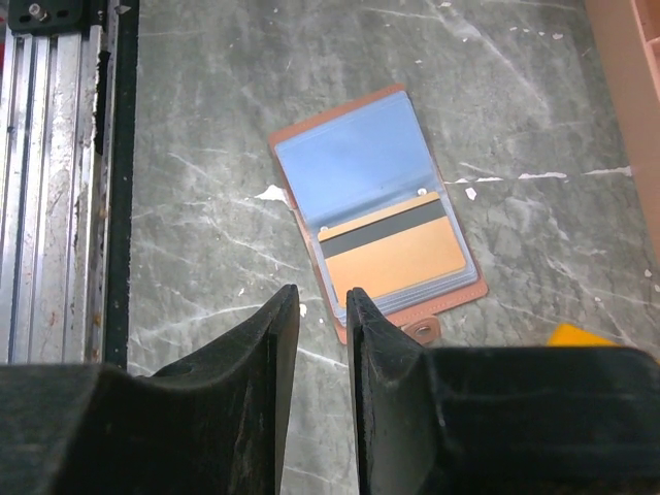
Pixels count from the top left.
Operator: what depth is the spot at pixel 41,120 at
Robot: around 33.4 centimetres
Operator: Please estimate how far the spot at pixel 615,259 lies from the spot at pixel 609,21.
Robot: around 15.5 centimetres
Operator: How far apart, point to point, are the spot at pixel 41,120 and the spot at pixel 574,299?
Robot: around 43.0 centimetres
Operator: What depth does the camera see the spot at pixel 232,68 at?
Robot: around 31.7 centimetres
